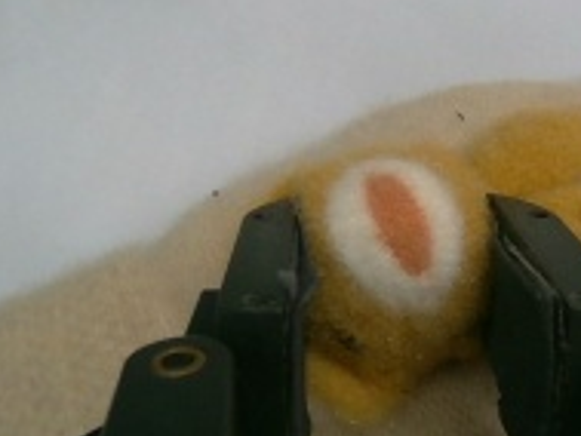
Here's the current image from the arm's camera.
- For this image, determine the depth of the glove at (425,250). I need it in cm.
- Around 10.1 cm
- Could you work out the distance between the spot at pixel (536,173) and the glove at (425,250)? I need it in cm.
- Around 4.4 cm
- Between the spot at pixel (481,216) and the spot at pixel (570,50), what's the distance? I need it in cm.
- Around 11.4 cm
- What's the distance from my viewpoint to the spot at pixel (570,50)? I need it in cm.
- Around 19.6 cm
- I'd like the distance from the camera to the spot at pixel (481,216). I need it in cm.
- Around 10.8 cm
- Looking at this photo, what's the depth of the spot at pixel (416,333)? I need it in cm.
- Around 9.8 cm
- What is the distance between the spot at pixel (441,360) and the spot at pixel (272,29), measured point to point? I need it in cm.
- Around 13.2 cm
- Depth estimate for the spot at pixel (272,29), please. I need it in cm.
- Around 20.7 cm
